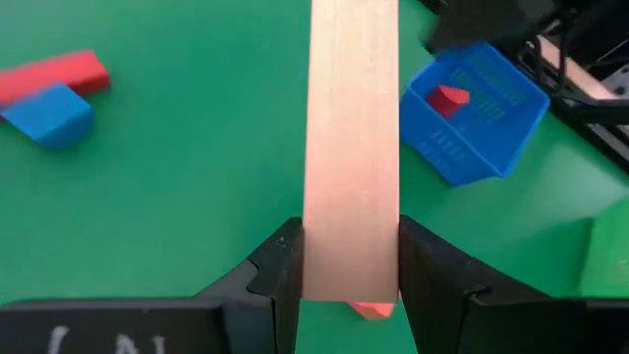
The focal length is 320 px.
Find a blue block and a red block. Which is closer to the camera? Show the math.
Blue block: at (53, 116), depth ≈ 19.4 cm
Red block: at (446, 98), depth ≈ 31.3 cm
Depths: 19.4 < 31.3
Closer: blue block
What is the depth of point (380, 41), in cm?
10.0
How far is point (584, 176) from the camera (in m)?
0.383
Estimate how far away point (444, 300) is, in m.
0.067
